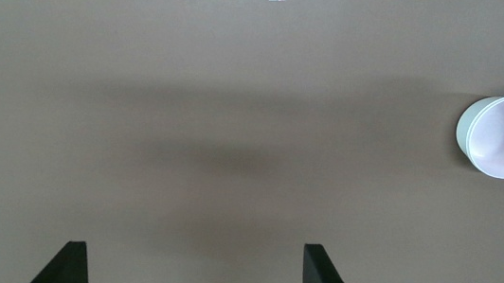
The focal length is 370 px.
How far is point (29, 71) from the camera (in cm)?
53.9
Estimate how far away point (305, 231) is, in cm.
59.4
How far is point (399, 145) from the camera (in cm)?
55.5
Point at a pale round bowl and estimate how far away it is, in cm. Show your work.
Pixel: (495, 139)
Opposite edges: (487, 97), (487, 175)
Span in pixels = 175 − 97 = 78 px
Physical span ≈ 11.3 cm
Depth = focal length × physical span / span in pixels = 370 × 11.3 / 78 = 53.6 cm
